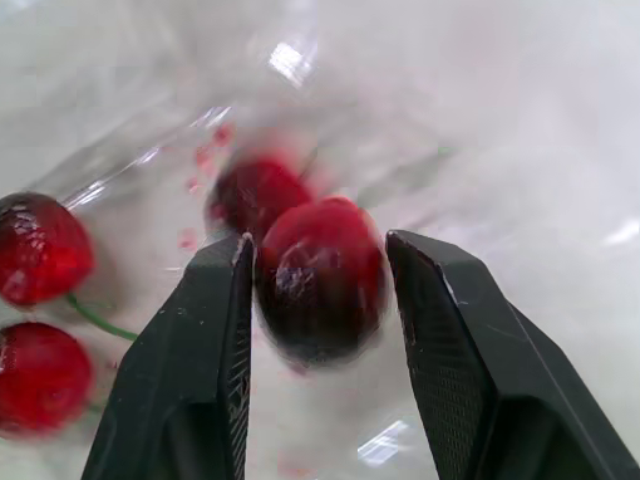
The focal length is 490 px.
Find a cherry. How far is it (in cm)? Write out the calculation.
Position in the image: (28, 377)
Edge pixels: (26, 323), (26, 437)
Span in pixels = 437 - 323 = 114 px
True span ≈ 2.8 cm
Depth = focal length · true span / span in pixels = 490 · 2.8 / 114 = 12.0 cm
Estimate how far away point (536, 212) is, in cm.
13.7
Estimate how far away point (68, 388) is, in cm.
12.4
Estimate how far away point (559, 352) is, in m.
0.06
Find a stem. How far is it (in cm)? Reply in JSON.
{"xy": [94, 319], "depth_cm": 14.2}
